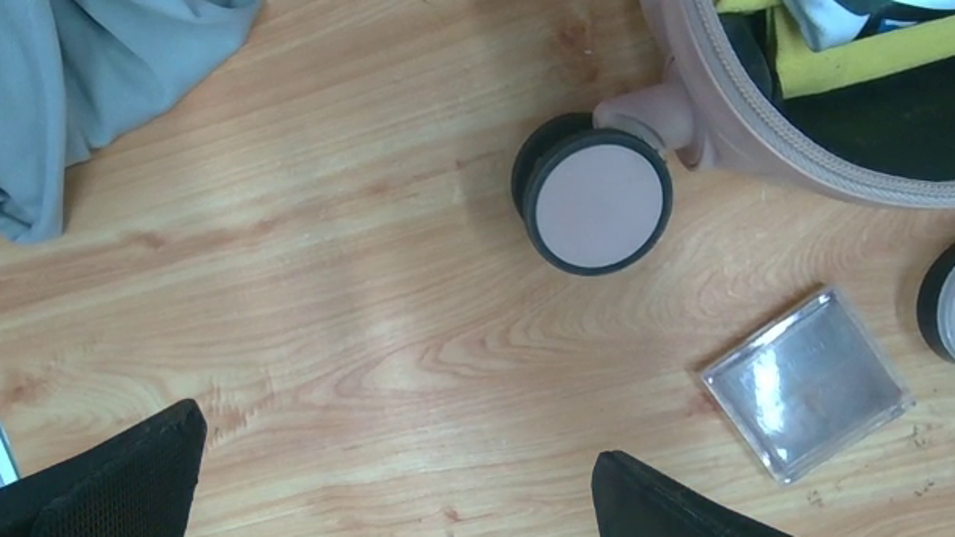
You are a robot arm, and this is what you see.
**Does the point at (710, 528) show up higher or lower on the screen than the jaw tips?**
lower

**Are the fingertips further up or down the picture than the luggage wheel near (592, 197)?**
down

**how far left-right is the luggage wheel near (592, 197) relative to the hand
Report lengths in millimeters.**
right by 70 mm

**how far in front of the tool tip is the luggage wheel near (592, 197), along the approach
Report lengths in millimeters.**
126 mm

